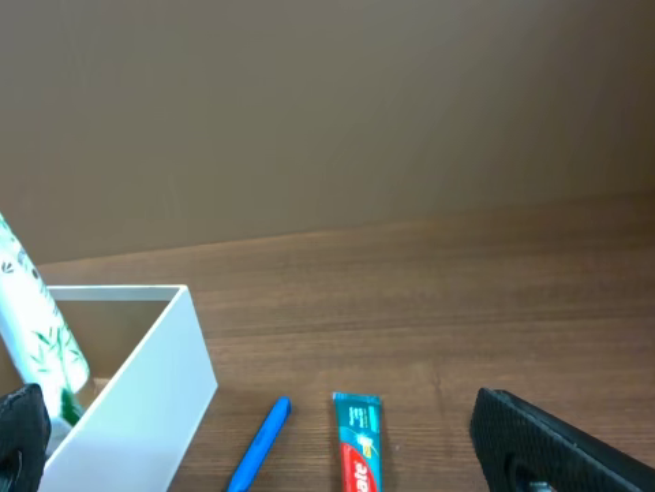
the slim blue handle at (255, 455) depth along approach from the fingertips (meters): 0.137
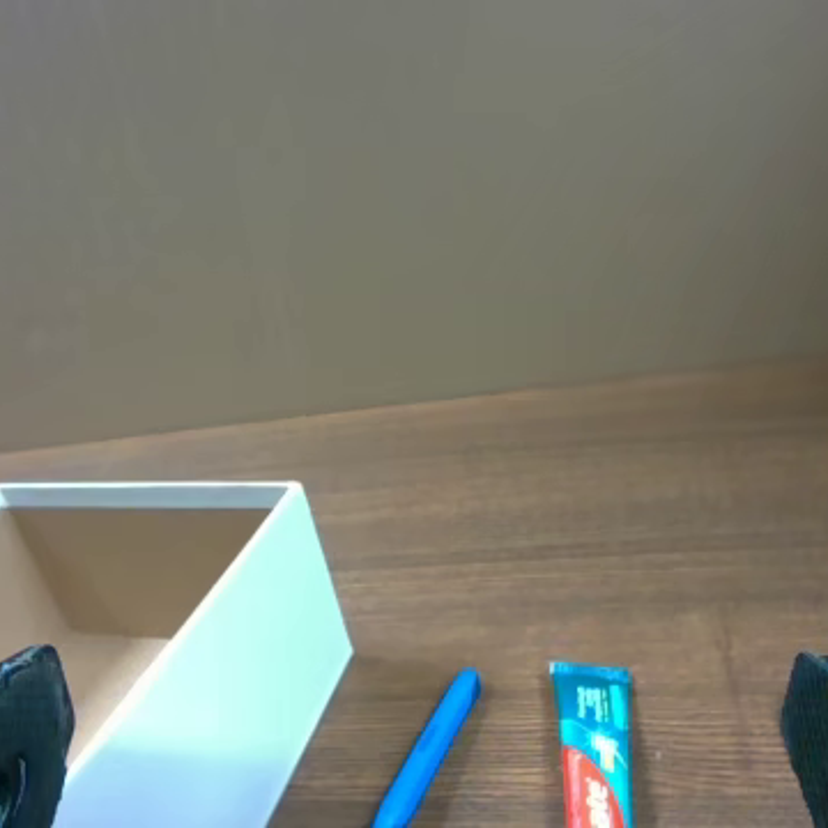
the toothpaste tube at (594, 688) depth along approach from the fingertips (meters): 0.168
